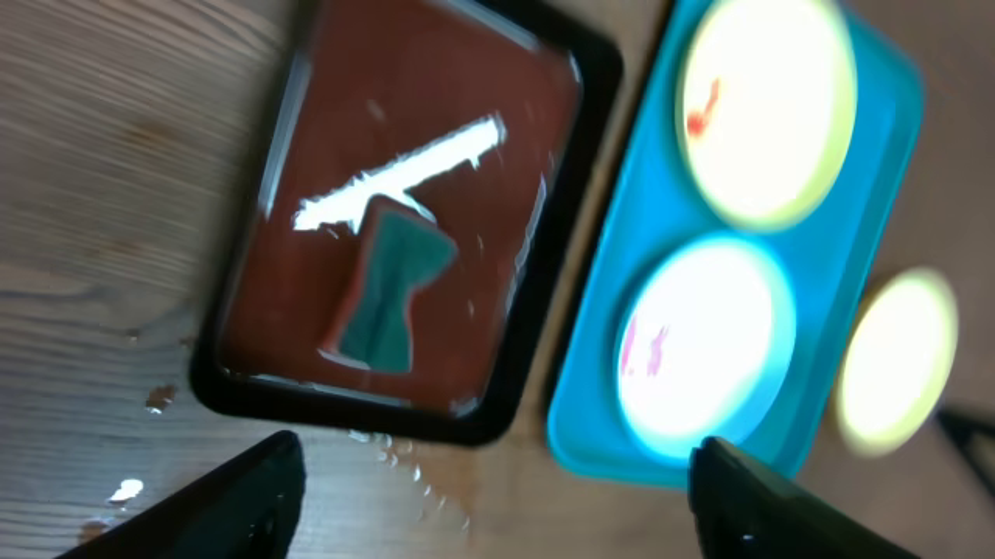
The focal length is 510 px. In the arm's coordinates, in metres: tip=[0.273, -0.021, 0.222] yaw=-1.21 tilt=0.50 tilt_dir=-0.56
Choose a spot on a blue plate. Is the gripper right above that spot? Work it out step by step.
Blue plate: pixel (661, 216)
Where the gripper would land: (343, 279)
Offset right in the picture ≈ 0.239 m
Offset up in the picture ≈ 0.036 m
Picture right, in the arm's axes = (cos(yaw), sin(yaw)) = (cos(-1.21), sin(-1.21)) = (0.353, -0.936)
Picture up, in the arm's axes = (-sin(yaw), cos(yaw)) = (0.936, 0.353)
Move = offset right × picture right + offset up × picture up = 0.239 × (0.353, -0.936) + 0.036 × (0.936, 0.353) = (0.118, -0.211) m
New position = tip + move = (0.273, -0.021) + (0.118, -0.211) = (0.391, -0.232) m
Distance to move = √(0.118² + (-0.211)²) = 0.242 m
Lined up (within 0.02 m)? 0.242 ≥ 0.02, so no
